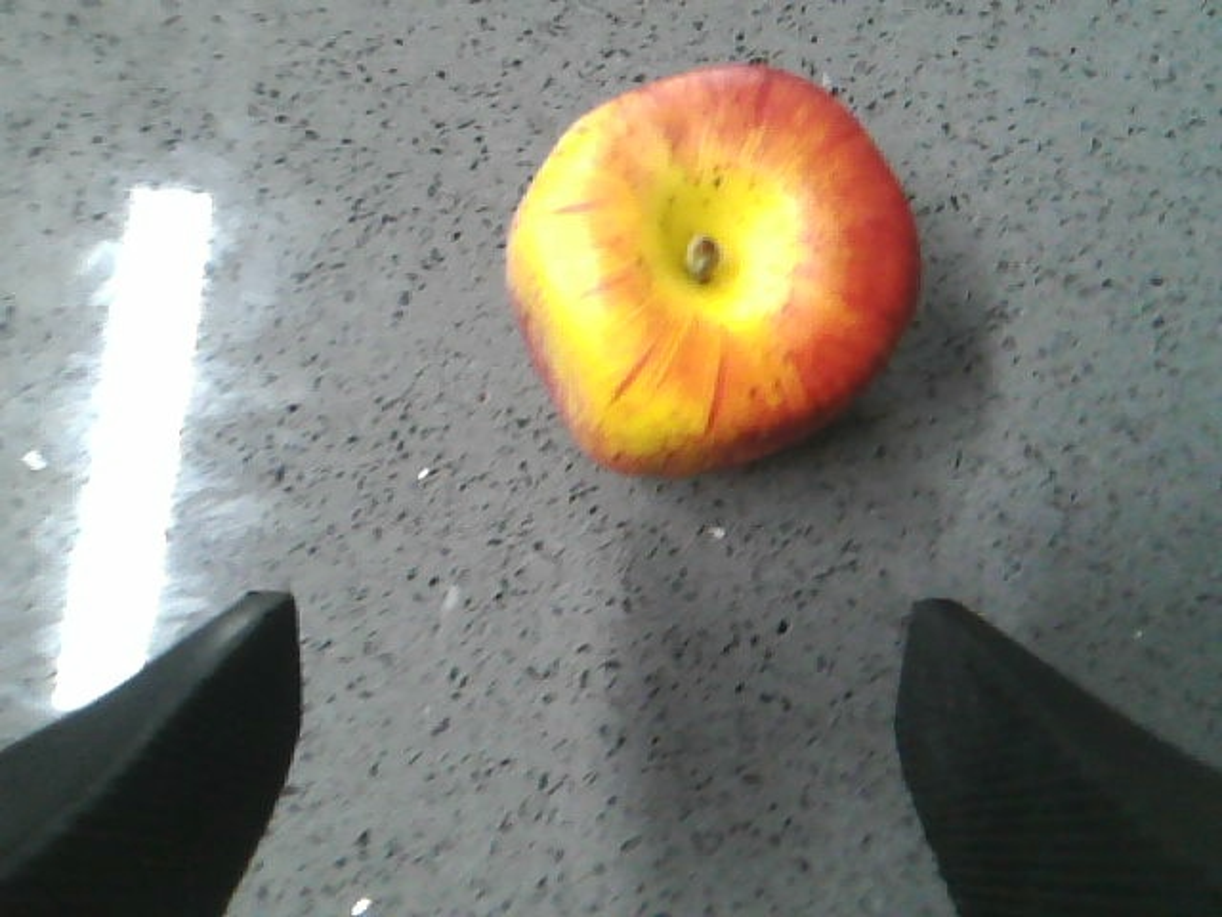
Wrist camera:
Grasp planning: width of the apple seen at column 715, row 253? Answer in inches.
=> 2.6in
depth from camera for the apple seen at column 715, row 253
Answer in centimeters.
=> 14.8cm
